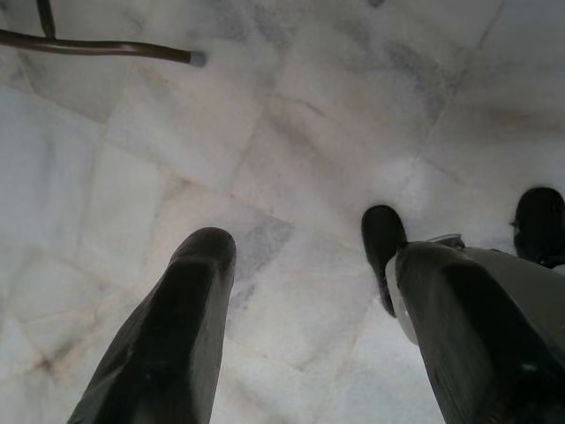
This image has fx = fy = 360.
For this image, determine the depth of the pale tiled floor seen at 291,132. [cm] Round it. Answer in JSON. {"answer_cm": 65}
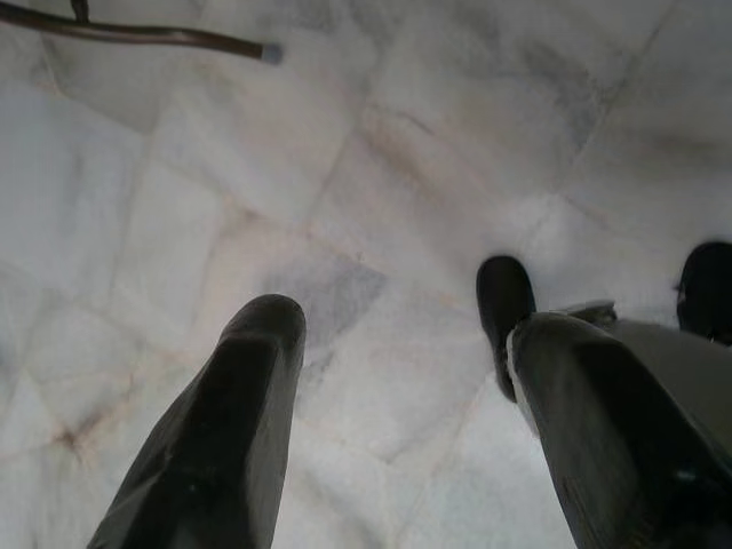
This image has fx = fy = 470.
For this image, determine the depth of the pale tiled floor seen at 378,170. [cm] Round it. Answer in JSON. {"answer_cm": 65}
